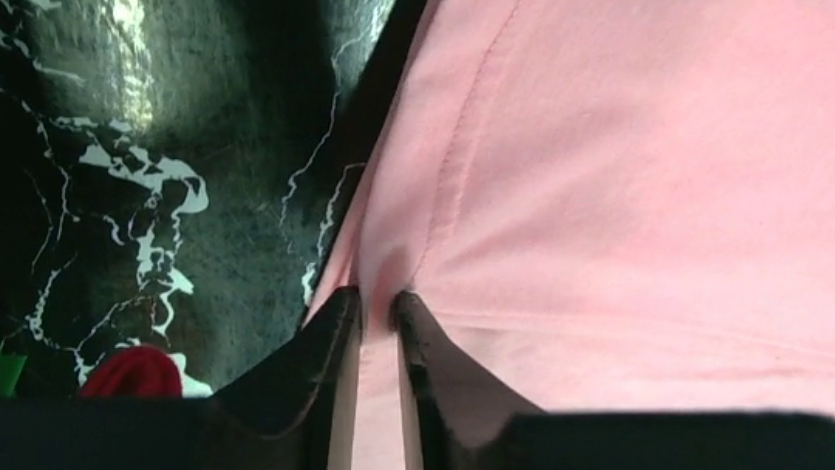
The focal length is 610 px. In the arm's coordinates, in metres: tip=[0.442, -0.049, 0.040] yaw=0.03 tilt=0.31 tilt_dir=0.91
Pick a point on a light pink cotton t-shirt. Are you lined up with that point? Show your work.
Light pink cotton t-shirt: at (619, 186)
Where the gripper would land: (367, 262)
Gap right in the image ~ 0.071 m
Gap up in the image ~ 0.014 m
Image right, in the arm's axes = (cos(yaw), sin(yaw)) = (cos(0.03), sin(0.03)) = (1.000, 0.030)
Image up, in the arm's axes = (-sin(yaw), cos(yaw)) = (-0.030, 1.000)
Move = gap right * image right + gap up * image up = 0.071 * (1.000, 0.030) + 0.014 * (-0.030, 1.000) = (0.071, 0.016) m
New position = tip + move = (0.442, -0.049) + (0.071, 0.016) = (0.513, -0.033) m
Distance to move = sqrt(0.071**2 + 0.016**2) = 0.073 m
Lined up (within 0.02 m)? 0.073 >= 0.02, so no
